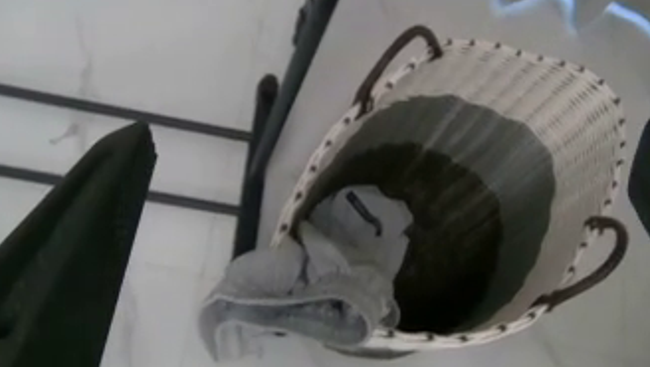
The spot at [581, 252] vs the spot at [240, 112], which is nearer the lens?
the spot at [581, 252]
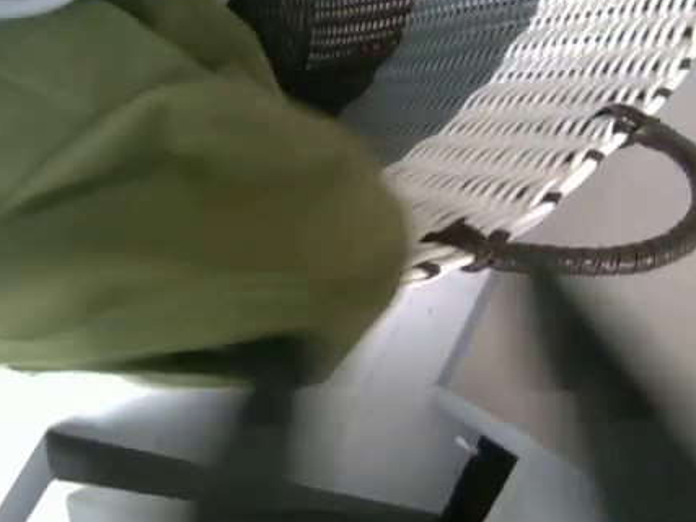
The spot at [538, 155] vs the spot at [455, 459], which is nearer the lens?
the spot at [538, 155]
